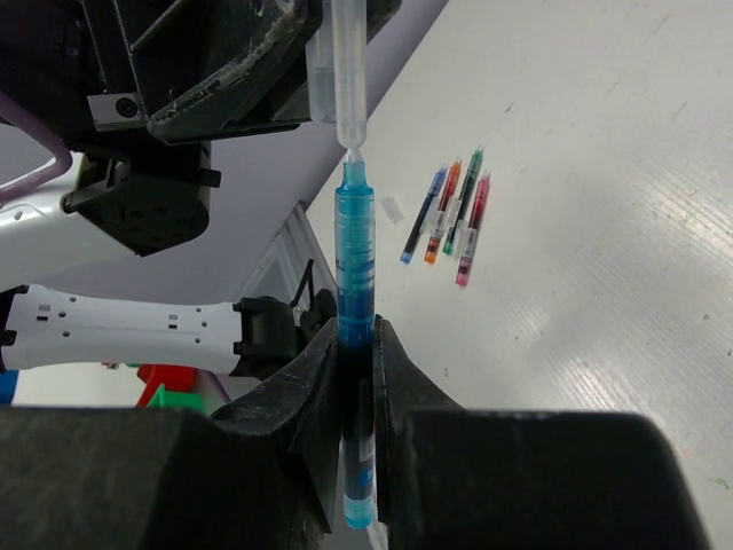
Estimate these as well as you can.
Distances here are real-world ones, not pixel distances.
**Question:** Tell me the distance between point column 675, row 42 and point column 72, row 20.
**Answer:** 41.5 cm

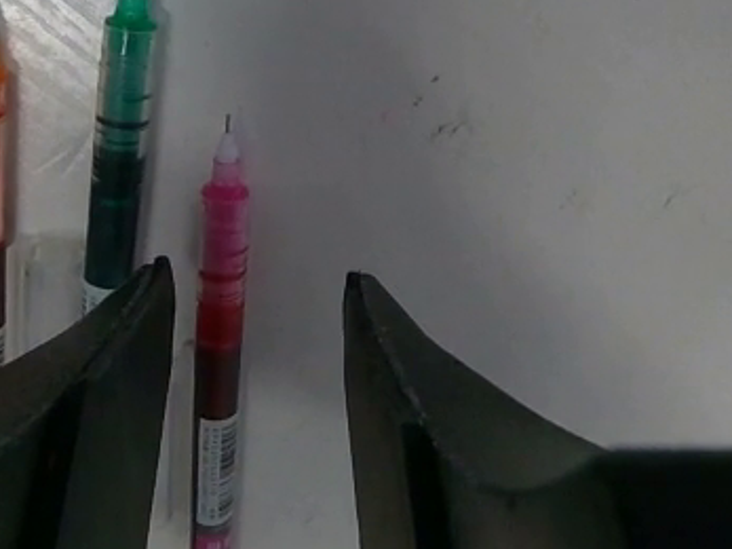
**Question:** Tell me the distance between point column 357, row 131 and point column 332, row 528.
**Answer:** 10.2 cm

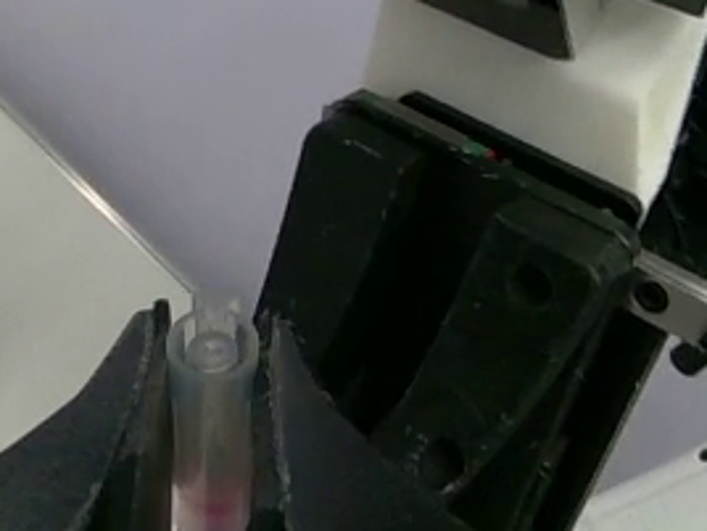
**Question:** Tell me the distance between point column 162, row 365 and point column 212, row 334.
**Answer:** 0.8 cm

